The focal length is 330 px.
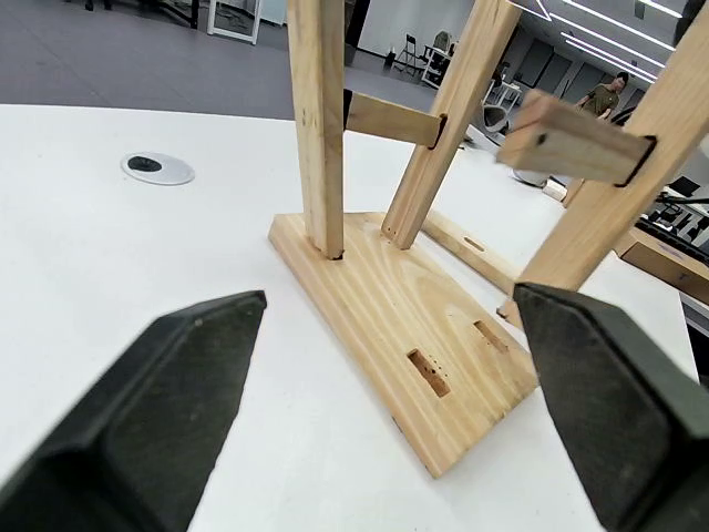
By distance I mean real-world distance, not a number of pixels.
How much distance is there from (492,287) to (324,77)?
29.6cm

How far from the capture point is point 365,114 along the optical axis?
23.4cm

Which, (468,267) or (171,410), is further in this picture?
(468,267)

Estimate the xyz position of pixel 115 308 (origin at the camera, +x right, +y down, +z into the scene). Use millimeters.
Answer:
(-159, 16, 207)

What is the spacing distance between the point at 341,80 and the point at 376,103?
40 mm

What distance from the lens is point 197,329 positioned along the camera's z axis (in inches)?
2.64

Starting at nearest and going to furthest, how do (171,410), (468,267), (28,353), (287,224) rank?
1. (171,410)
2. (28,353)
3. (287,224)
4. (468,267)

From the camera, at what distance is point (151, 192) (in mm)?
299

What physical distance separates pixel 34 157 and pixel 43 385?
224 millimetres

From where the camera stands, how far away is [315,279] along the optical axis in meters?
0.261

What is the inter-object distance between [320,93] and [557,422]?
20.3 cm

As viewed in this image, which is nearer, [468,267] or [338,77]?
[338,77]

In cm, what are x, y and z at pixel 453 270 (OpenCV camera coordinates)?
(9.6, -1.4, 39.8)

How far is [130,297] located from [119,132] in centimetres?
23.3

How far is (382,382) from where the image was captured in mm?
212

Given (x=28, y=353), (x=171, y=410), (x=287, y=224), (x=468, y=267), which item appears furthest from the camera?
(x=468, y=267)

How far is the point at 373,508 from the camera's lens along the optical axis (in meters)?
0.172

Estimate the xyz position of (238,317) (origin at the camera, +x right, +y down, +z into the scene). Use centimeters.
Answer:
(-3.4, 0.9, 8.4)

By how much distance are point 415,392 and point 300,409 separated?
0.069m

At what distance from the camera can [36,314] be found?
186mm

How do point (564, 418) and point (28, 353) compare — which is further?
point (28, 353)

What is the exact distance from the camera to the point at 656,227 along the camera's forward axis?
0.724 m

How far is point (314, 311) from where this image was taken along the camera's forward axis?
264 millimetres
